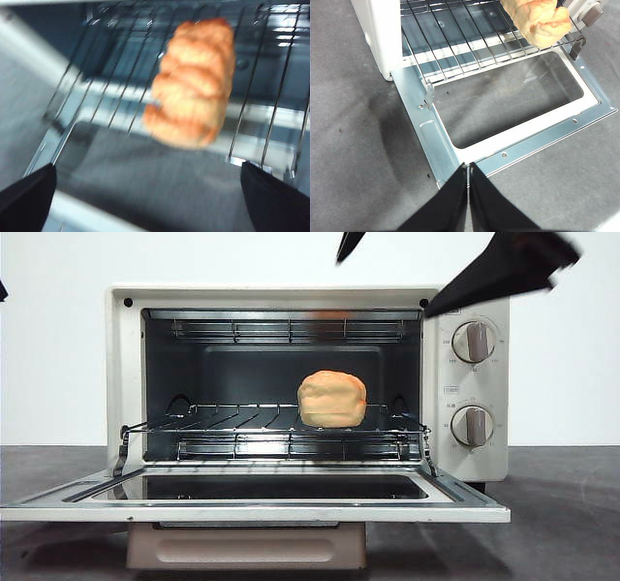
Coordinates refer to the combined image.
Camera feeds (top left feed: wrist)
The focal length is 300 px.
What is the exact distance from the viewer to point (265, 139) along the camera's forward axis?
26.9 centimetres

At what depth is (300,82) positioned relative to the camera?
0.289 meters

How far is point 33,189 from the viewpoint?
102mm

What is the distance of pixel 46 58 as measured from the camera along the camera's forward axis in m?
0.319

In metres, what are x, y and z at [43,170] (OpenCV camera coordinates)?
(-0.042, 0.020, 0.113)

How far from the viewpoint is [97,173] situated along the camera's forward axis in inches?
14.17

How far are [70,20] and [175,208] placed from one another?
0.242m

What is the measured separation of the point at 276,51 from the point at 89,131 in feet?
0.804

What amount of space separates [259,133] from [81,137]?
228 millimetres

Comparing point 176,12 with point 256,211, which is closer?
point 256,211

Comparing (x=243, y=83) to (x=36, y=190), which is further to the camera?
(x=243, y=83)

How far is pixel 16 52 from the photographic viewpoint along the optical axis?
0.315m

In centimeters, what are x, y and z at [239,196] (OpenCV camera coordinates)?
(7.9, 7.5, 28.5)

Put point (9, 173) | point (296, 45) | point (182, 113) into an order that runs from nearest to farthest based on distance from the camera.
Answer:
point (182, 113)
point (296, 45)
point (9, 173)

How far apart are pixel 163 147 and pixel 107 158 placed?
2.90 inches

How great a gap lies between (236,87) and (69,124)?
20.3cm

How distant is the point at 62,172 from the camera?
38.2 cm

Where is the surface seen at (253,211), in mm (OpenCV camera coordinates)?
(36, 35, 112)

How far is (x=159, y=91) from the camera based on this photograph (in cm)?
21.9

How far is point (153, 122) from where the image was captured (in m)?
0.210

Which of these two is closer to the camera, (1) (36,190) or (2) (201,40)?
(1) (36,190)

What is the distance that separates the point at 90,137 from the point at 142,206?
12.1cm

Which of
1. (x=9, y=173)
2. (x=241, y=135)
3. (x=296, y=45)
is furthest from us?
(x=9, y=173)
